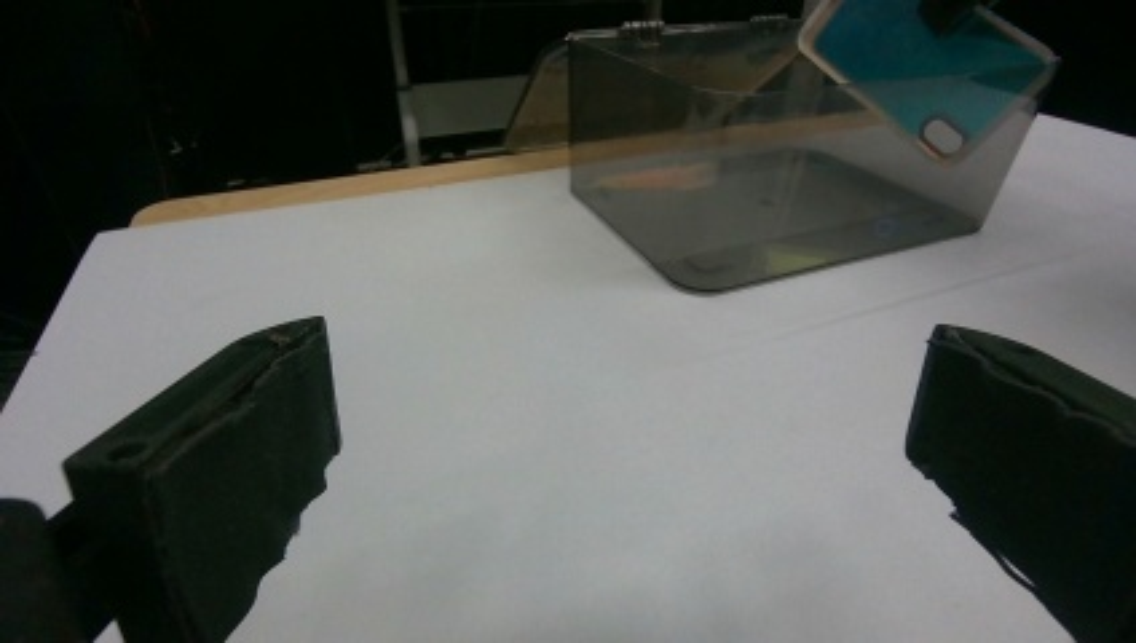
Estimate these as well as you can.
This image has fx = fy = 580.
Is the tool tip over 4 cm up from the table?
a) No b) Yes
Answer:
b) Yes
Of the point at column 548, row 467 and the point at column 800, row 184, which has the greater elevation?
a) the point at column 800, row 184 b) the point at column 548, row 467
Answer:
a) the point at column 800, row 184
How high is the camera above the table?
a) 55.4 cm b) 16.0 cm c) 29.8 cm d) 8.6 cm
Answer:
b) 16.0 cm
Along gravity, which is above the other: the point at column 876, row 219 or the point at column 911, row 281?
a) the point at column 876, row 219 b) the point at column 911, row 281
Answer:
a) the point at column 876, row 219
